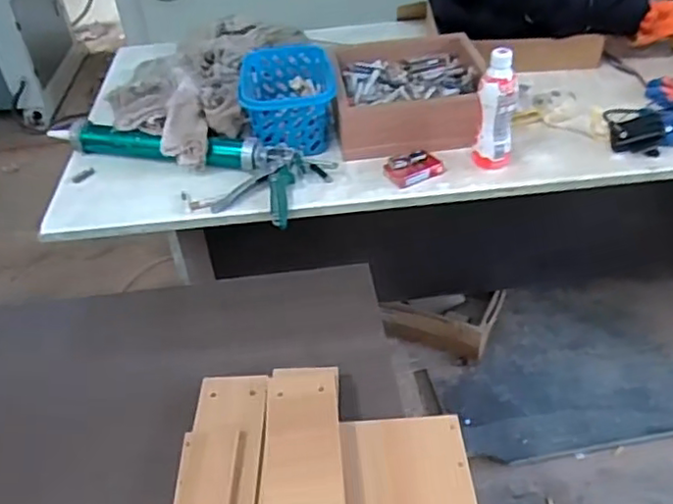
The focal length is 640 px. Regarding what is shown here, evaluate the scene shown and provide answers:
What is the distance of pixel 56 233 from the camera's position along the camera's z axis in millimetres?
1058

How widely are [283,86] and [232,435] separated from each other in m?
0.721

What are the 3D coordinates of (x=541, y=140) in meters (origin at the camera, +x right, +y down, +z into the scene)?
(0.374, -0.203, 1.174)

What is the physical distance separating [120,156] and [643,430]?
4.484ft

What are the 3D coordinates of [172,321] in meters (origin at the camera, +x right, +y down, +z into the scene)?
(-0.323, 0.136, 1.262)

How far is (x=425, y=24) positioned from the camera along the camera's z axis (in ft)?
5.308

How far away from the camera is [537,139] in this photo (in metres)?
1.179

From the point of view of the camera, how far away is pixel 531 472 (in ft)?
4.976

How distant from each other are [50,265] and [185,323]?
108.5 cm

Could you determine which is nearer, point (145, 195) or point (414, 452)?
point (414, 452)

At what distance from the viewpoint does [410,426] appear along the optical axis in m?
0.890

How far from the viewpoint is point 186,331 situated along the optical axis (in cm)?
124.7

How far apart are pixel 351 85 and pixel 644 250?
42.01 inches

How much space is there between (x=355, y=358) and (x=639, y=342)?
40.97 inches

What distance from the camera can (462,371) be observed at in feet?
5.718

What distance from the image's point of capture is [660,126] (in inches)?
43.47

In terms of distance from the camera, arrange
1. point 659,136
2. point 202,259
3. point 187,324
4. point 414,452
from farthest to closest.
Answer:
point 202,259 → point 187,324 → point 659,136 → point 414,452

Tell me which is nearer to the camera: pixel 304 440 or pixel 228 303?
pixel 304 440

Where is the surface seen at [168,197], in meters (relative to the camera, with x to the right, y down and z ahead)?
(-0.286, -0.093, 1.094)

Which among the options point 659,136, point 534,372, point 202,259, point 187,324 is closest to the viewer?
point 659,136

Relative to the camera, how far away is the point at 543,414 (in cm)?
159.7

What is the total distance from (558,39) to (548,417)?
890 mm

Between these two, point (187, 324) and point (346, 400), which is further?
point (187, 324)
